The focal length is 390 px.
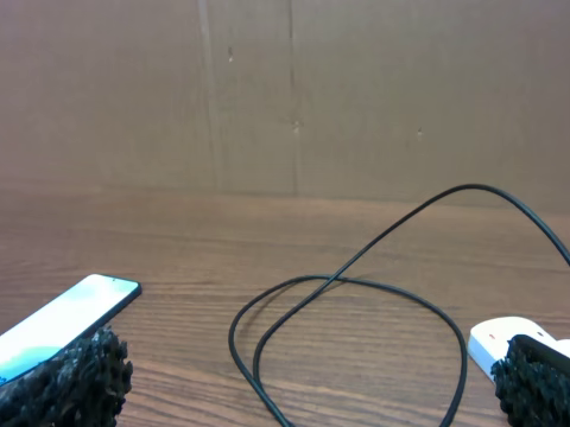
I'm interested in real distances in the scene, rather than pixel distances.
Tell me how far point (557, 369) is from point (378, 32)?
1.768ft

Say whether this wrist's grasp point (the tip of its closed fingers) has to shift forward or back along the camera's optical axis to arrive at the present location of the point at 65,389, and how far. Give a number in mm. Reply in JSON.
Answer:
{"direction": "back", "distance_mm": 19}

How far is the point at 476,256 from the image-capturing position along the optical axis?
0.456m

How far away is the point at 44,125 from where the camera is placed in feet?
2.461

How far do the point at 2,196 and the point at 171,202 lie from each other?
328mm

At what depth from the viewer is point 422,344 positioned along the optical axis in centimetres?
33.7

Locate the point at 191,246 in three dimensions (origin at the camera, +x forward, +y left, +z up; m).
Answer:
(0.531, 0.123, -0.044)

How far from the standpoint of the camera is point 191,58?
24.23 inches

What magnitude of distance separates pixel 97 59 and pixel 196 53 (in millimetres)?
180

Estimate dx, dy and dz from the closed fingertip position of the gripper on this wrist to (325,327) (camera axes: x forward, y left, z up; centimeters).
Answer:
(27.2, -3.2, -7.5)

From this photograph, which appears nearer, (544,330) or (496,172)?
(544,330)

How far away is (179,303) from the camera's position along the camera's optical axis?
1.376ft

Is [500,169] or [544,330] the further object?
[500,169]

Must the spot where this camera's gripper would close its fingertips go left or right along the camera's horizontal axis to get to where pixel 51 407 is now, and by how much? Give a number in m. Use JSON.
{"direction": "left", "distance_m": 0.050}

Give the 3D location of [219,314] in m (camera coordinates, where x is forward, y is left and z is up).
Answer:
(0.398, 0.065, -0.103)

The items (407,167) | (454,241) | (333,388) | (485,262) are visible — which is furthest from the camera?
(407,167)

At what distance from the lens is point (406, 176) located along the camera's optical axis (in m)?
0.594

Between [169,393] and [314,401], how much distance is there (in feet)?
0.381

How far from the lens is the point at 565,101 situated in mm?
487

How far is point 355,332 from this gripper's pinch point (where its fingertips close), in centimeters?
28.1

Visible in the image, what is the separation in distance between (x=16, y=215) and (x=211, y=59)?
0.406m

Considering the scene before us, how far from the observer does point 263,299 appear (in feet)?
1.360

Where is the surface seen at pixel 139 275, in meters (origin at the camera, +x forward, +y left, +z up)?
(0.473, 0.171, -0.074)

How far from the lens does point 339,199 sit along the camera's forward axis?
638 mm

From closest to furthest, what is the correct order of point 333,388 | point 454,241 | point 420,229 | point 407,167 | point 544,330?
point 333,388
point 544,330
point 454,241
point 420,229
point 407,167

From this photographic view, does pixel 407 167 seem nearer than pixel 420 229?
No
